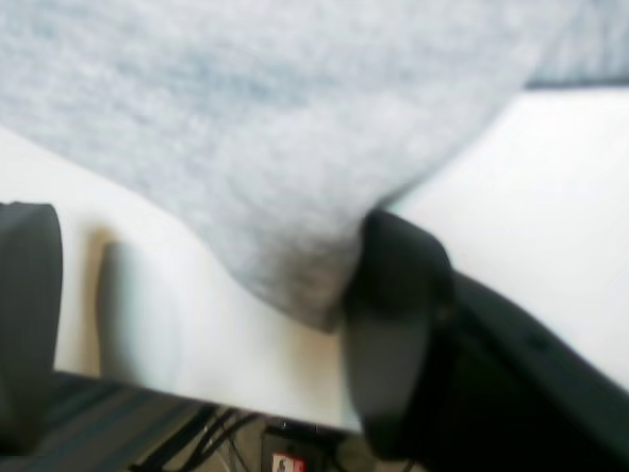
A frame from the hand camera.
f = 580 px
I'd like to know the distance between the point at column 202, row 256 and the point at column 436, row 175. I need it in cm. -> 5cm
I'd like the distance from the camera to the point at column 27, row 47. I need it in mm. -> The camera is 121mm from the point at column 27, row 47.
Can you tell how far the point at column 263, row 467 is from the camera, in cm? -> Close to 91cm.
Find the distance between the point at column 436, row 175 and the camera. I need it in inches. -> The depth is 5in.
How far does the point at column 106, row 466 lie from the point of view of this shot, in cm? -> Estimated at 35cm.
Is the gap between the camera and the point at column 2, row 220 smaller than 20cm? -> Yes.
